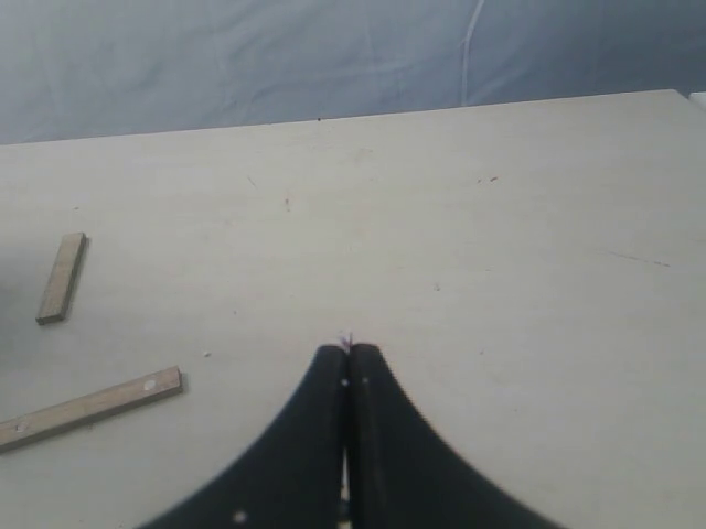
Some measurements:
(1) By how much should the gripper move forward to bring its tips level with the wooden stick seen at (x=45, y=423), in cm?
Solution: 16.9 centimetres
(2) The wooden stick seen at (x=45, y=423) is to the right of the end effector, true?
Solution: No
